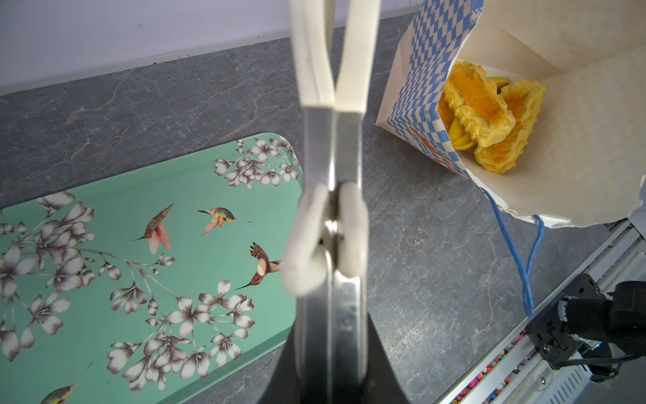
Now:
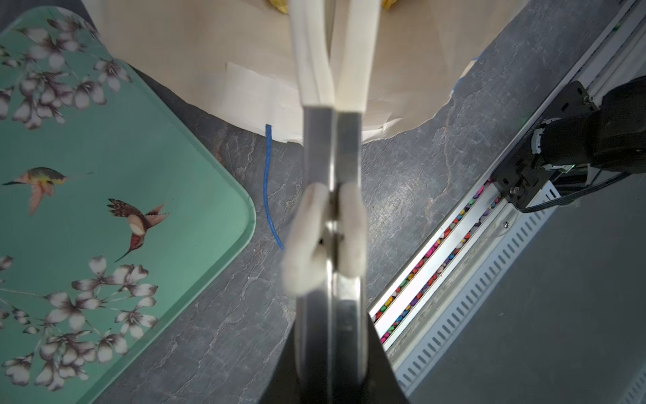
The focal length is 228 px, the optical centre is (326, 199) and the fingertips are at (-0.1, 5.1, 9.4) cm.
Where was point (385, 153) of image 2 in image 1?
[443, 278]
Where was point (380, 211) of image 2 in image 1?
[435, 325]
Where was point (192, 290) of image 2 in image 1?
[277, 338]
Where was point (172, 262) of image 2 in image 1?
[272, 305]
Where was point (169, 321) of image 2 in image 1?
[249, 361]
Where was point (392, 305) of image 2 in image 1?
out of view
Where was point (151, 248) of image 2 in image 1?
[263, 289]
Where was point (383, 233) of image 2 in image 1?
[435, 346]
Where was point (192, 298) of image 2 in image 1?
[274, 346]
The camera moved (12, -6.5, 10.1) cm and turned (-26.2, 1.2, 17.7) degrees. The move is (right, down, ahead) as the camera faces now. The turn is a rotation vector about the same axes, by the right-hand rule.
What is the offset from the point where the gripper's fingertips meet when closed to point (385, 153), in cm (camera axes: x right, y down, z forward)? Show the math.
Same point in image 1: (443, 278)
Lens distortion: small
With the camera's turn undone = (443, 278) rotated by (26.2, -1.2, -17.7) degrees = (437, 135)
Disparity in x = 437 - 385 = 52 px
Pixels from centre = 437 - 326 = 111 px
Depth = (focal length × move right - pixels from centre × move ahead) / disparity = (228 × 12 - 111 × 10.1) / 52 = (2736 - 1121.1) / 52 = 1614.9 / 52 = 31.1 cm
Right of the camera ≈ 8.1 cm
Down from the camera ≈ -5.9 cm
Offset = (right, down, depth) - fingertips = (8.1, -5.9, 31.1) - (-0.1, 5.1, 9.4) = (8.2, -11.0, 21.7) cm
Is that point where the fingertips would close? no
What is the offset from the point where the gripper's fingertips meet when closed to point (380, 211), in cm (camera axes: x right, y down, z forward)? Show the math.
Same point in image 1: (435, 325)
Lens distortion: small
With the camera's turn undone = (435, 325) rotated by (26.2, -1.2, -17.7) degrees = (434, 178)
Disparity in x = 434 - 380 = 54 px
Pixels from centre = 434 - 326 = 108 px
Depth = (focal length × move right - pixels from centre × move ahead) / disparity = (228 × 12 - 108 × 10.1) / 54 = (2736 - 1090.8) / 54 = 1645.2 / 54 = 30.5 cm
Right of the camera = (x - centre x) × depth / focal length = (380 - 326) × 30.5 / 228 = 7.2 cm
Down from the camera = (y - centre y) × depth / focal length = (211 - 199) × 30.5 / 228 = 1.6 cm
Offset = (right, down, depth) - fingertips = (7.2, 1.6, 30.5) - (-0.1, 5.1, 9.4) = (7.3, -3.5, 21.1) cm
Is that point where the fingertips would close? no
